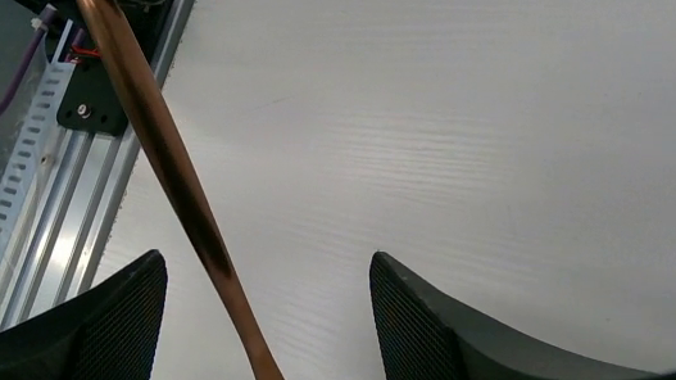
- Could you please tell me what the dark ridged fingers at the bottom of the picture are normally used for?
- They are used for gripping and holding objects.
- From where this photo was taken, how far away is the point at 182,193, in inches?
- ~5 inches
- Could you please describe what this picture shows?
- A long, thin copper-brown strip or rod extends diagonally over a pale surface, with two dark ridged gripper fingers at the bottom and a metal rail with a black bracket and a purple cable at the upper left.
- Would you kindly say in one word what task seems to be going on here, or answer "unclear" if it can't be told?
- Unclear
